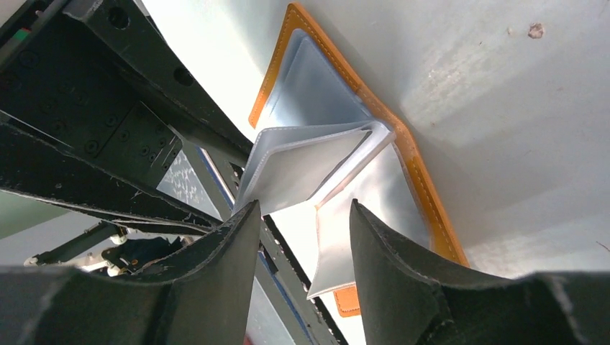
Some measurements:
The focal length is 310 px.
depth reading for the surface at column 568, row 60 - 89 millimetres
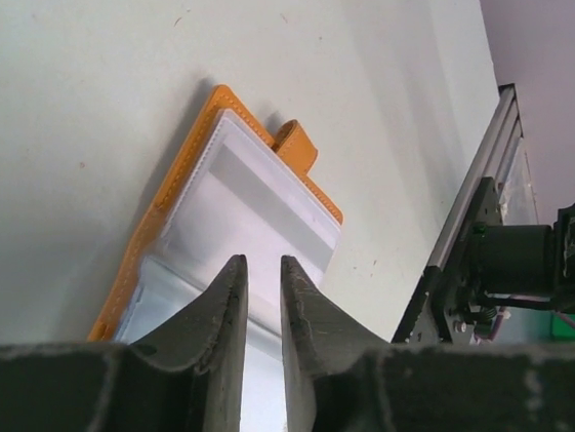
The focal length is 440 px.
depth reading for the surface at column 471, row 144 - 458 millimetres
